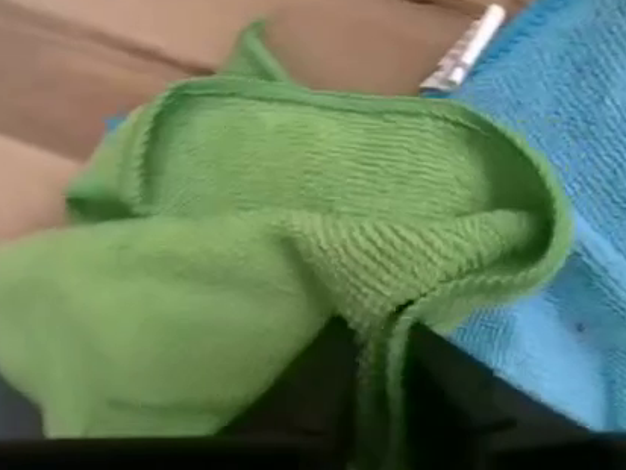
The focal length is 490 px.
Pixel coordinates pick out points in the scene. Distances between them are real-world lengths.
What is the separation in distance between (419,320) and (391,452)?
26 millimetres

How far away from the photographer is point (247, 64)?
0.423ft

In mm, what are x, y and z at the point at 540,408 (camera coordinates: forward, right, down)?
(63, 30, 23)

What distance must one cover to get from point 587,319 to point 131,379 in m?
0.114

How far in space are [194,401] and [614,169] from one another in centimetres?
11.7

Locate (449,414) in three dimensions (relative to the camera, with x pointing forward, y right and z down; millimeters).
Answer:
(66, 19, 25)

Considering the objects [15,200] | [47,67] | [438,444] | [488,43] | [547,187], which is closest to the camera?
[438,444]

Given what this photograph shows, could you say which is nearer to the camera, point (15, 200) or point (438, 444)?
point (438, 444)

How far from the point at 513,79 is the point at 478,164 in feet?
0.091

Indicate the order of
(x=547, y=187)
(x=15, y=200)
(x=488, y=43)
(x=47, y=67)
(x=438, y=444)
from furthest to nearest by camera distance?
(x=15, y=200) > (x=47, y=67) > (x=488, y=43) > (x=547, y=187) > (x=438, y=444)

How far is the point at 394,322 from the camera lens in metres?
0.093

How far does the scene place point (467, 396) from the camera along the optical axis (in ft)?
0.218

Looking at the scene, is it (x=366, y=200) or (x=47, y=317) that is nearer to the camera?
(x=366, y=200)

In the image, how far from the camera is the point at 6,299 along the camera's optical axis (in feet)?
0.469

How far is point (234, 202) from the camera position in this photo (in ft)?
0.386

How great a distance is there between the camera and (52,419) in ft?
0.465

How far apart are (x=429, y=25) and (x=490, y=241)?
0.059 metres

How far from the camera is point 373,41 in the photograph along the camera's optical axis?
0.126m

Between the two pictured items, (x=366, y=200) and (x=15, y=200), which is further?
(x=15, y=200)

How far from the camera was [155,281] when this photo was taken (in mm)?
114

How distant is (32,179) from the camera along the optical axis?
0.535ft

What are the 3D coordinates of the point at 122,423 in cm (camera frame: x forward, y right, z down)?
(12.3, -4.8, 4.7)

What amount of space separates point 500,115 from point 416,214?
0.120ft
